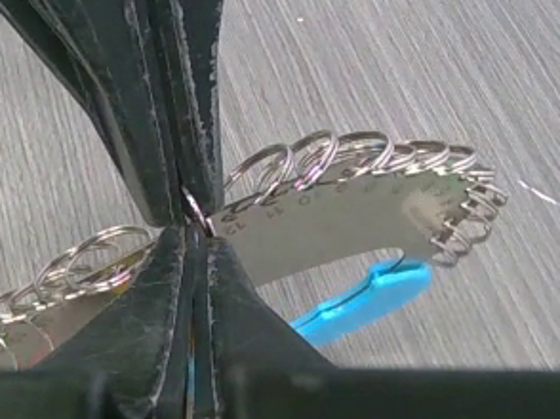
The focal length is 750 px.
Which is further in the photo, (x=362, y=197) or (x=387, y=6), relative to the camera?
(x=387, y=6)

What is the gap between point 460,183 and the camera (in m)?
0.194

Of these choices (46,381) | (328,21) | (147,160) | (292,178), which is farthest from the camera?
(328,21)

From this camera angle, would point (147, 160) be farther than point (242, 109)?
No

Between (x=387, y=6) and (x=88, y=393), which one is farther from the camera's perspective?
(x=387, y=6)

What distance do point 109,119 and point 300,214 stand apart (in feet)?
0.222

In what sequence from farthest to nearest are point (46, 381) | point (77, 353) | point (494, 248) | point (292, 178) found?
point (494, 248), point (292, 178), point (77, 353), point (46, 381)

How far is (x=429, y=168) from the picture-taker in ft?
0.618

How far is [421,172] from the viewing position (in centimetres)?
18.9

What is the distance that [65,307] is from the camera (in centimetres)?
18.0

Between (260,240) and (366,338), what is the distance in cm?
15.9

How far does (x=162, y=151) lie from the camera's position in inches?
5.46

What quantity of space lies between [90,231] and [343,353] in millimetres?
125

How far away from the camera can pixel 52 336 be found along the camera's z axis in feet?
0.606

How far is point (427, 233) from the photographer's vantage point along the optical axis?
0.690 feet

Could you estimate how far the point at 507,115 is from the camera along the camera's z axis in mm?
426

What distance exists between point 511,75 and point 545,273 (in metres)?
0.125

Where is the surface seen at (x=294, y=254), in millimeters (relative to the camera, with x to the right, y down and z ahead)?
(3, 12, 205)

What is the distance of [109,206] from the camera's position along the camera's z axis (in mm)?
343

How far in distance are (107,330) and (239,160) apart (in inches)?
11.02

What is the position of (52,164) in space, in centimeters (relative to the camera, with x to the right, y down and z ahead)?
(-10.8, -2.1, 34.6)

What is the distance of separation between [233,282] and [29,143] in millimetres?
263

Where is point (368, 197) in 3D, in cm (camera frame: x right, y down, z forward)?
(2.2, -0.3, 19.2)
